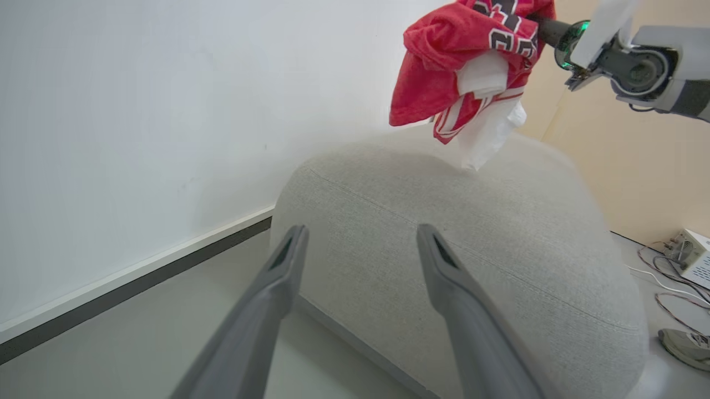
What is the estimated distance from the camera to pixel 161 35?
377mm

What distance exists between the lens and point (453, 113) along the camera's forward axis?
396 mm

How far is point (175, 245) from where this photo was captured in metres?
0.55

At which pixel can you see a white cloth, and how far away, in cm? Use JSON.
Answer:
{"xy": [488, 121], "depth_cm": 39.8}

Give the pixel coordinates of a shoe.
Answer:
(685, 343)

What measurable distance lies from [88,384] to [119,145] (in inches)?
14.42

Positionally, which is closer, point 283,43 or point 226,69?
point 226,69

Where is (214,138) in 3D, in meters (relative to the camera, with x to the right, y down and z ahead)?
(-0.275, -0.143, 0.524)

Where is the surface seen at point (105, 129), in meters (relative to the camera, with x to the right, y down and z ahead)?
(-0.358, -0.117, 0.371)

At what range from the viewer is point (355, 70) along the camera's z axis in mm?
797

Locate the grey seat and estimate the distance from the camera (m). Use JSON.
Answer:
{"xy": [472, 238], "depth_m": 0.345}

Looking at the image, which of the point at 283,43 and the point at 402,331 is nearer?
the point at 402,331

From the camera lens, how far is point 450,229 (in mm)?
355

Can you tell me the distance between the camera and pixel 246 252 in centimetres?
69.1

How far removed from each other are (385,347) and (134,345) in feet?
1.40

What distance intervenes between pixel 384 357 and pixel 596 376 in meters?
0.27

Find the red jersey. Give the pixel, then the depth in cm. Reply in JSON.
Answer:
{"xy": [444, 61], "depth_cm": 32.8}

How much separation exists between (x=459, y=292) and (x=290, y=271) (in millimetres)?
50

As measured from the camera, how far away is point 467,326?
0.07m

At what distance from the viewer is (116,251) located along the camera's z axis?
0.46 meters

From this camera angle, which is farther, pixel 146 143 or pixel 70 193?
pixel 146 143
